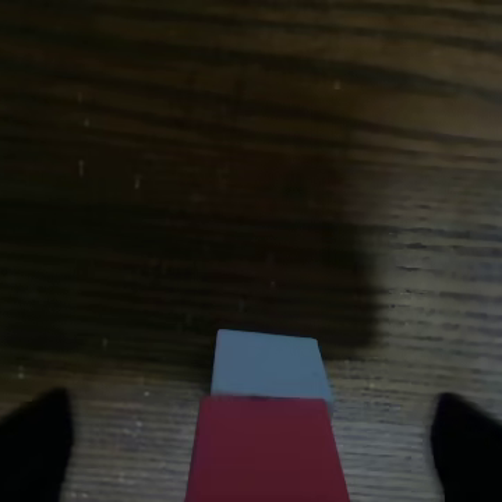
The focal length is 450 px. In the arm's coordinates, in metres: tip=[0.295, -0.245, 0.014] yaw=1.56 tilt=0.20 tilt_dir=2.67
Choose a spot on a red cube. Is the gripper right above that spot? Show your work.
Red cube: at (268, 449)
Spot straight below the gripper: (244, 363)
Offset right in the image ≈ 0.004 m
Offset up in the image ≈ 0.007 m, ignoring height (the point only appears below the landing spot because of the viewpoint)
Image right, in the arm's axes = (cos(yaw), sin(yaw)) = (cos(1.56), sin(1.56)) = (0.011, 1.000)
Image up, in the arm's axes = (-sin(yaw), cos(yaw)) = (-1.000, 0.011)
Move = offset right × image right + offset up × image up = 0.004 × (0.011, 1.000) + 0.007 × (-1.000, 0.011) = (-0.007, 0.004) m
Target = tip + move = (0.295, -0.245) + (-0.007, 0.004) = (0.288, -0.241) m
Distance to move = √((-0.007)² + 0.004²) = 0.008 m
Lined up (within 0.02 m)? 0.008 < 0.02, so yes
